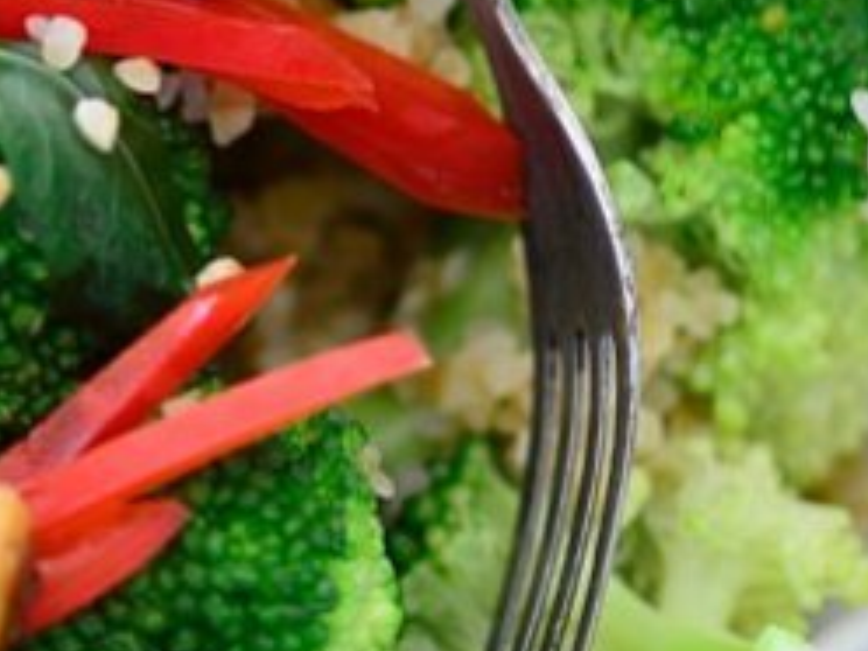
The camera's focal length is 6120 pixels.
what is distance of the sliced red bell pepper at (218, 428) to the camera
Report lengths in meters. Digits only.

0.425

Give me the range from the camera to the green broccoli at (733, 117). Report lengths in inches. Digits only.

17.9

